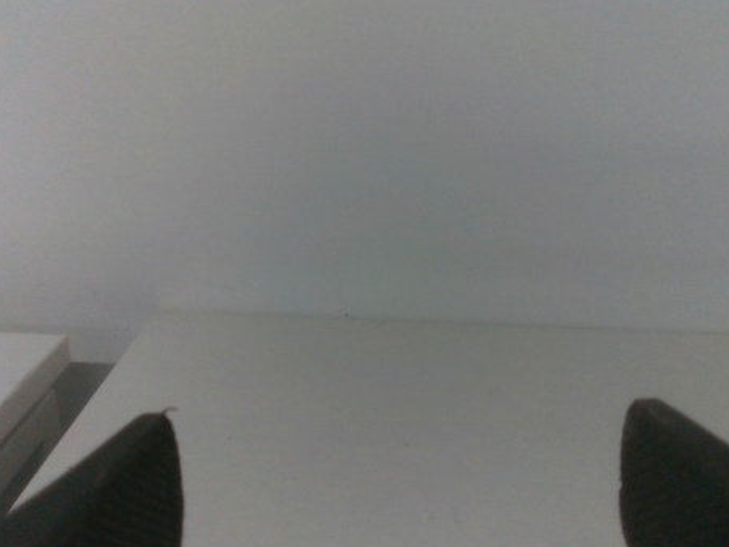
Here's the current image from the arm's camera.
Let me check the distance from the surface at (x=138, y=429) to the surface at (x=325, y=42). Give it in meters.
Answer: approx. 0.50 m
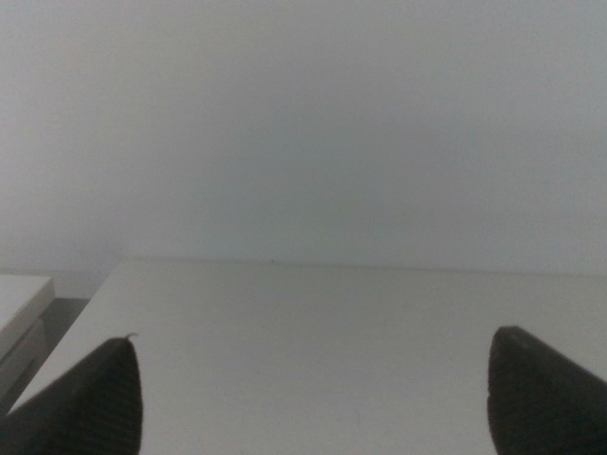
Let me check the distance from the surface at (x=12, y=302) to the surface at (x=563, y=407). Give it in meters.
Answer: approx. 0.58 m
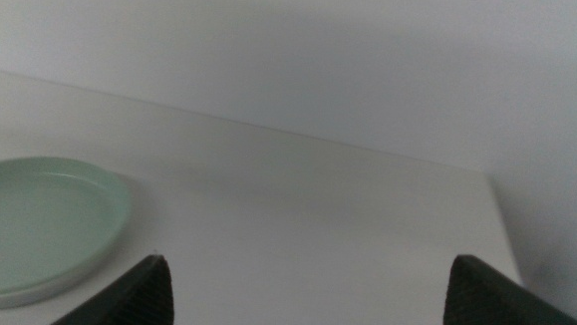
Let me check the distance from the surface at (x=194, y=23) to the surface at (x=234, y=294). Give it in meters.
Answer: approx. 0.37 m
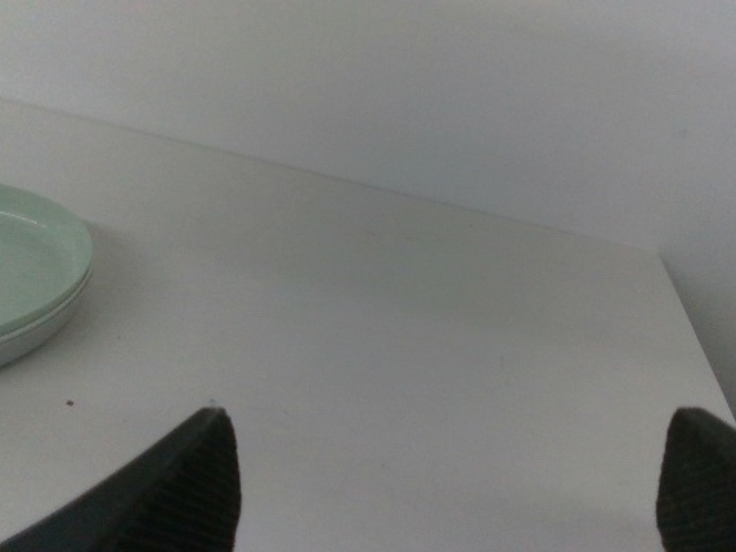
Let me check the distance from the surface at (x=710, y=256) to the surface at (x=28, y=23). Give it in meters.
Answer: approx. 0.65 m
